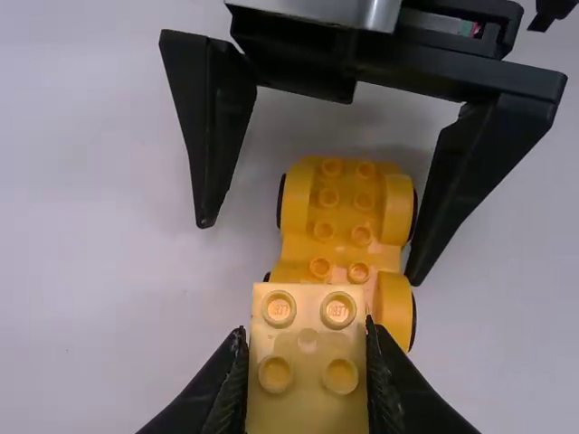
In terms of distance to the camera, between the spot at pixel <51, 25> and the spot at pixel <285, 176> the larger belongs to the spot at pixel <51, 25>.
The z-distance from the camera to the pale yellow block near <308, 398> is 9 centimeters.
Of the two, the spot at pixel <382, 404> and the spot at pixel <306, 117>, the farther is the spot at pixel <306, 117>.
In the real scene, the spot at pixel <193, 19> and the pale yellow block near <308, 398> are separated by 25 centimeters, point to point.
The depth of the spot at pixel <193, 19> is 24 centimeters.
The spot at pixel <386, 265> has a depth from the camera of 15 centimeters.
